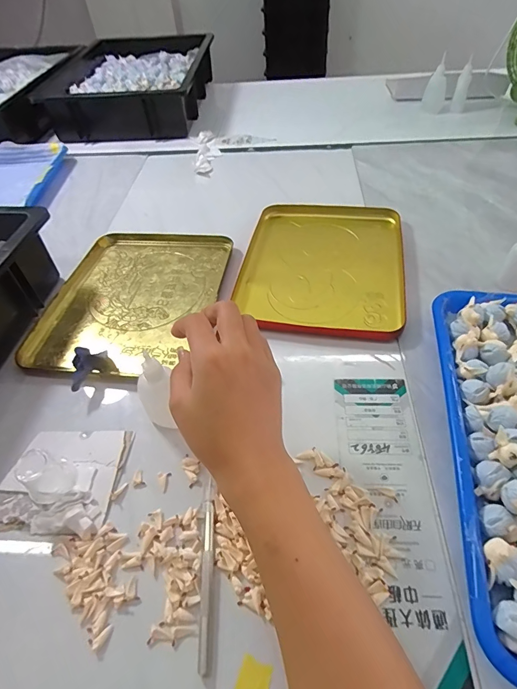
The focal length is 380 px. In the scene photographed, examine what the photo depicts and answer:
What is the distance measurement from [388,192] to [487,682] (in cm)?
59.6

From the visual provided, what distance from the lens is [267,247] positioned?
53.2 centimetres

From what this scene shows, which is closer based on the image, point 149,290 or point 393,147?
point 149,290

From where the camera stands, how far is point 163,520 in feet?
1.021

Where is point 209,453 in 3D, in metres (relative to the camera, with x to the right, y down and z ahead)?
(-0.031, 0.070, 0.247)

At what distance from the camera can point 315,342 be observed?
414 millimetres

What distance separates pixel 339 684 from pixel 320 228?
1.644ft

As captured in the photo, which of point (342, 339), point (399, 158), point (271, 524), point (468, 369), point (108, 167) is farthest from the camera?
point (108, 167)

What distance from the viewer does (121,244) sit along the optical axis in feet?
1.867

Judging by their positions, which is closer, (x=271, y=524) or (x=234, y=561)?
(x=271, y=524)

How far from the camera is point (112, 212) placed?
2.150ft

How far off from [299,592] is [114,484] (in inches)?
7.43

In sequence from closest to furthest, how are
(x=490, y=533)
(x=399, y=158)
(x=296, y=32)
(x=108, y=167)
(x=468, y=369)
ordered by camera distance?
(x=490, y=533), (x=468, y=369), (x=399, y=158), (x=108, y=167), (x=296, y=32)

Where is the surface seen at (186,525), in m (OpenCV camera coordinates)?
(-0.057, 0.143, 0.307)

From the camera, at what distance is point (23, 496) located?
33.2 centimetres

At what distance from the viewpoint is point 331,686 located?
19.8 cm

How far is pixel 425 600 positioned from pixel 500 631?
0.046 m

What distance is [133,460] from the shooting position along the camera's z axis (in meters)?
0.349

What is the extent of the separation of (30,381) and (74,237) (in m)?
0.274

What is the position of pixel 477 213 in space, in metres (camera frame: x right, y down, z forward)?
(0.330, -0.197, 0.568)

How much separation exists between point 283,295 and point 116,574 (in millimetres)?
330

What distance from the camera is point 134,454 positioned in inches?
13.89

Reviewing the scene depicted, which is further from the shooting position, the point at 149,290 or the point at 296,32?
the point at 296,32
